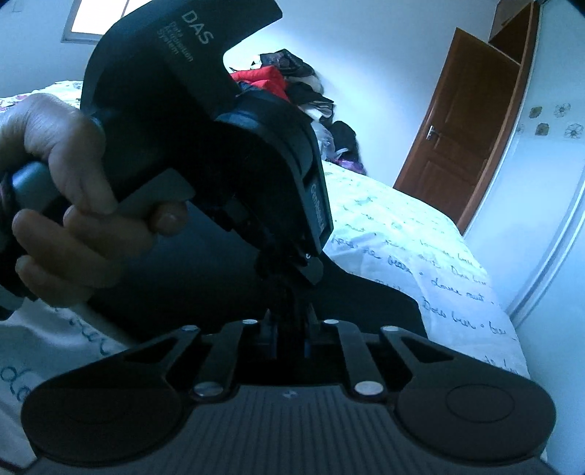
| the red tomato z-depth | no red tomato in view |
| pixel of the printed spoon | no printed spoon in this image |
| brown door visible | yes |
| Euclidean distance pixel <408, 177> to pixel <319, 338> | 8 feet |
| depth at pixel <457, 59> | 6 feet |
